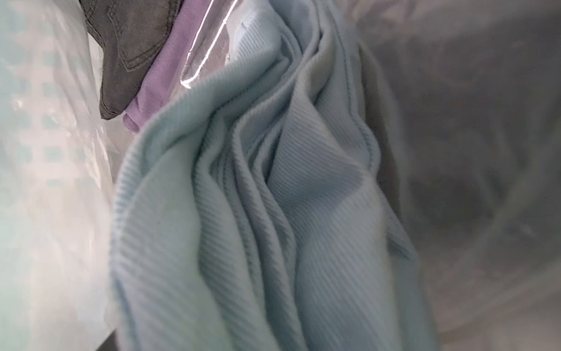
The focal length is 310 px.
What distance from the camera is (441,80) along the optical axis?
0.147 m

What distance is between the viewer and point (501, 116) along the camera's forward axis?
0.133 meters

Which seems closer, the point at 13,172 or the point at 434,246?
the point at 434,246

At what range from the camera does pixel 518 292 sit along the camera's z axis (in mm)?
134

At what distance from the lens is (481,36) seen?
13.6cm

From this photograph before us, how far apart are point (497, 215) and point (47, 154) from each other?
26.58 inches

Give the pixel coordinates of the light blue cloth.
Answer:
(264, 229)

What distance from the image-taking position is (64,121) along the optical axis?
0.568 meters

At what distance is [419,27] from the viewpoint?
152 millimetres

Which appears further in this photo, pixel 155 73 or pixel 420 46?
pixel 155 73

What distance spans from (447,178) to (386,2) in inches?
3.45

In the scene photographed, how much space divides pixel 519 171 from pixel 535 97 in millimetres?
26

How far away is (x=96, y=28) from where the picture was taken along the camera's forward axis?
344mm

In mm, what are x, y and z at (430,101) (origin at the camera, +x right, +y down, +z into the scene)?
(68, -32, 151)

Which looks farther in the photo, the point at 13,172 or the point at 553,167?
the point at 13,172

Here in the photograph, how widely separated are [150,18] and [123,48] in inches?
2.07

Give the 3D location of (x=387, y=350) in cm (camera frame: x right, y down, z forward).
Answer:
(2.3, 3.6, 7.2)

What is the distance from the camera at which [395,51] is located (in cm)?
16.1
